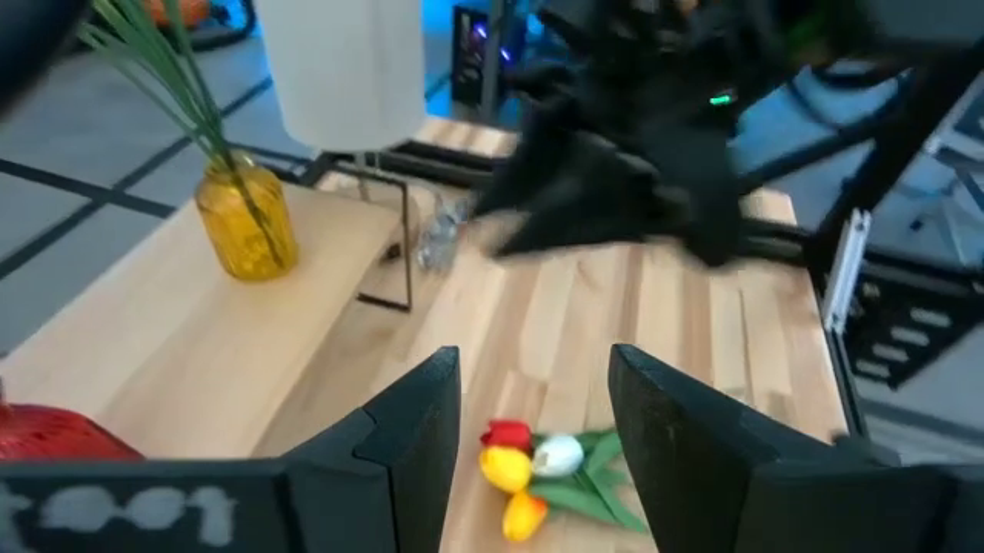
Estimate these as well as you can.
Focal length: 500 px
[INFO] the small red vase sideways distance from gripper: left 0.23 m
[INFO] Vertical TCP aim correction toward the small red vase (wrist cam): down
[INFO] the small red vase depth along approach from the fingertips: 0.10 m
